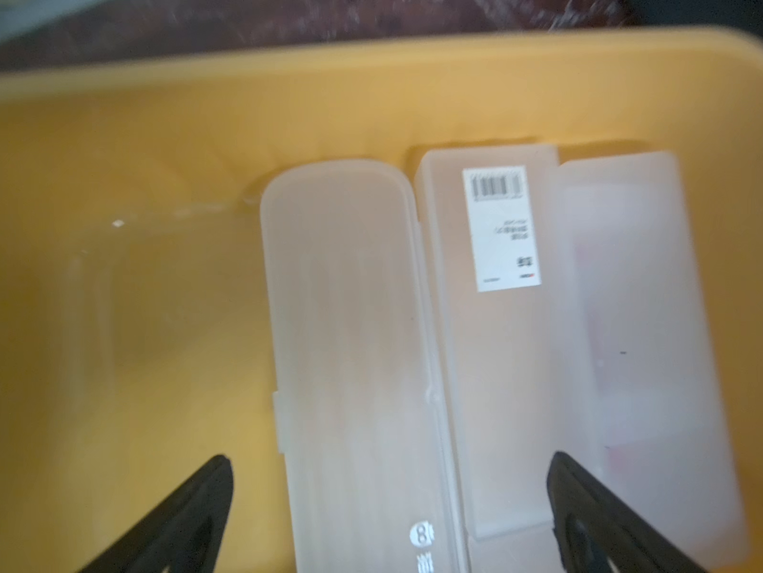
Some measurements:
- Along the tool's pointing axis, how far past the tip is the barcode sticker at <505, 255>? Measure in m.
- 0.082 m
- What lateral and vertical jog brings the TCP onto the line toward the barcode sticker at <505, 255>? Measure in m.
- Right by 0.056 m, up by 0.030 m
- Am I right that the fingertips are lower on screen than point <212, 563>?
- No
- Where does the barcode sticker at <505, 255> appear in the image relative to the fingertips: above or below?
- Above
